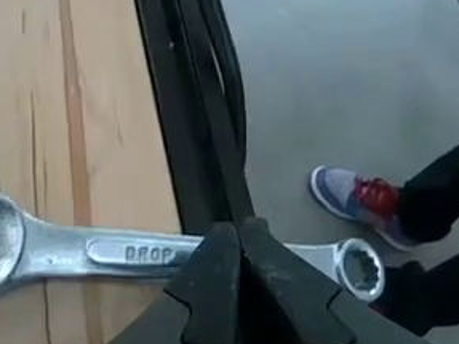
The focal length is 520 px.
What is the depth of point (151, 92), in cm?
13.6
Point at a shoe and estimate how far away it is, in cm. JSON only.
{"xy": [360, 200], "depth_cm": 106.3}
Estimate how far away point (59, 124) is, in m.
0.123
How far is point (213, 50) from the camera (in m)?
0.147
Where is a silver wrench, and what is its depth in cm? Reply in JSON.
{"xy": [31, 250], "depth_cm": 10.7}
